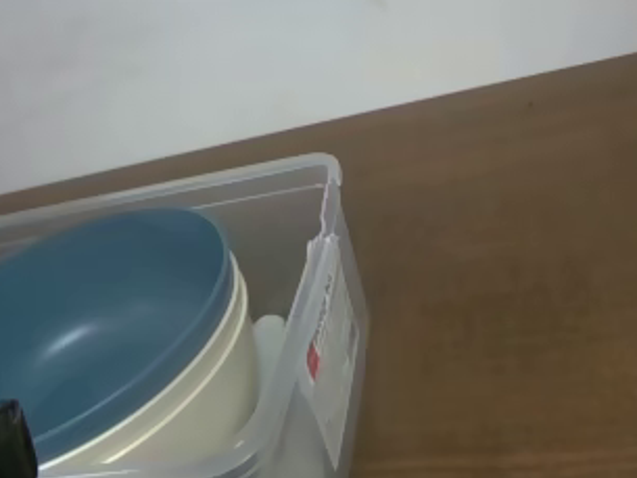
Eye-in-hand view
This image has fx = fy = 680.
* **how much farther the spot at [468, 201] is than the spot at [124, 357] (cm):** 8.1
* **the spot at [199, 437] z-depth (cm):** 27.6
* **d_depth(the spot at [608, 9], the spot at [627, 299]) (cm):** 23.4
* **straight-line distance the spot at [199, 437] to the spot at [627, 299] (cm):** 21.5
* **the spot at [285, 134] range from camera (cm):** 65.3
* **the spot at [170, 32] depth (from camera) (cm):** 63.0
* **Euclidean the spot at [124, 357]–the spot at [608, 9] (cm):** 48.7
